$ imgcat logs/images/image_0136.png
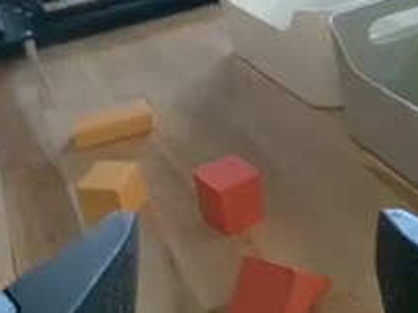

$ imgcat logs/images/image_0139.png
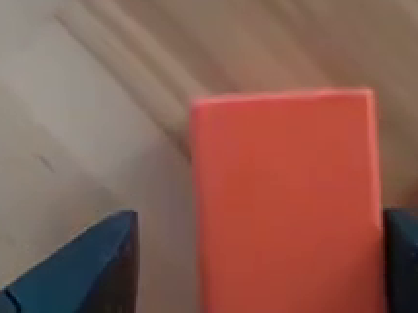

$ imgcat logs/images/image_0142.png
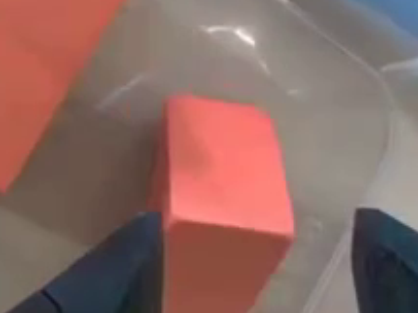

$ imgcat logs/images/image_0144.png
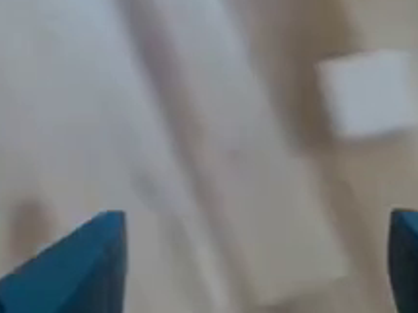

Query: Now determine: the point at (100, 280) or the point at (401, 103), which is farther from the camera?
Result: The point at (401, 103) is the more distant one.
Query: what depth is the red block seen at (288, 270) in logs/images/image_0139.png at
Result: About 3.9 inches.
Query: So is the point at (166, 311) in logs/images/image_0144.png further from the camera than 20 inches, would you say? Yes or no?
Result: no
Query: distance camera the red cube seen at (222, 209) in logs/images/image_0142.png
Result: Roughly 5.4 inches.
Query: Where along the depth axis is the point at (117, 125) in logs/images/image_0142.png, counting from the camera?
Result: 6.2 inches or so.
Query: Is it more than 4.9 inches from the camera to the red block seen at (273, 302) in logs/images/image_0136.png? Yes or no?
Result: yes
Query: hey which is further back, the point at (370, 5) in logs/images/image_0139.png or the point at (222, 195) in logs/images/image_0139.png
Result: Probably the point at (370, 5) in logs/images/image_0139.png.
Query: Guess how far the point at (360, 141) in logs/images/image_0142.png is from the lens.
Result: It's about 7.0 inches away.
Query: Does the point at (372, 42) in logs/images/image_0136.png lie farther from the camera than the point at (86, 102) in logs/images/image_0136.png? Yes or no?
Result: no
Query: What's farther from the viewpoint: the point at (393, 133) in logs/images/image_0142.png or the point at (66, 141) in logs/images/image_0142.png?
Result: The farther one is the point at (393, 133) in logs/images/image_0142.png.
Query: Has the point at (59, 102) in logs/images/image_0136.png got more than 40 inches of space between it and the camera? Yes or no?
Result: no
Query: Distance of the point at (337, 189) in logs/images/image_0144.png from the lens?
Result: Its depth is about 9.4 inches.
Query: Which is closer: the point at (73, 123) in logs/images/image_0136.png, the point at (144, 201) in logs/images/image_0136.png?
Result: the point at (144, 201) in logs/images/image_0136.png
